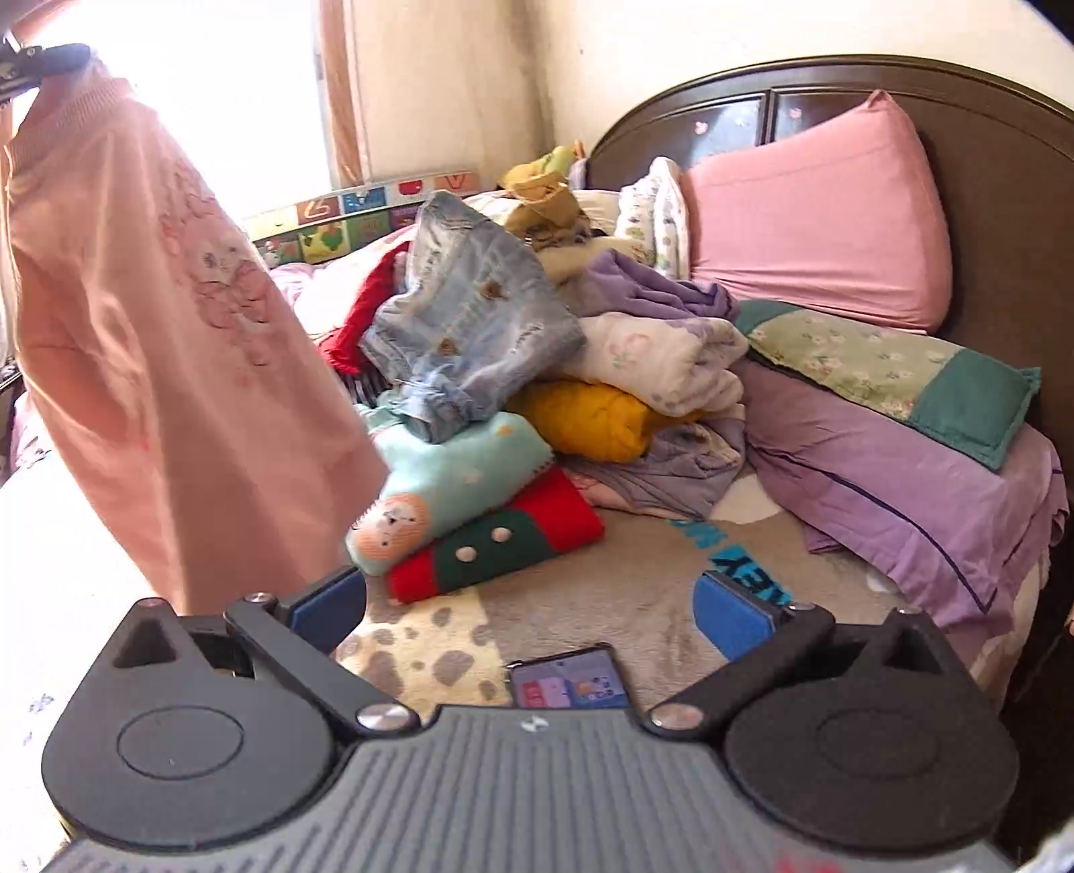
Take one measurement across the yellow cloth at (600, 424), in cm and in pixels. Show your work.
True size ≈ 7.1 cm
Opposite edges: (591, 459), (610, 386)
Size in the image = √((610 − 591)² + (459 − 386)²) = 75 px
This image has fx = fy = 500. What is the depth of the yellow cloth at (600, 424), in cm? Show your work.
Distance from the camera = focal length × true size / size in the image = 500 × 7.1 / 75 = 47.3 cm
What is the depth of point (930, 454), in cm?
34.7
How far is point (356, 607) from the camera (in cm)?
12.1
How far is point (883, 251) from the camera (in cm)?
51.4
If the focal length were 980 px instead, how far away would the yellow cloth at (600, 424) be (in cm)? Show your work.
Distance from the camera = focal length × true size / size in the image = 980 × 7.1 / 75 = 92.8 cm
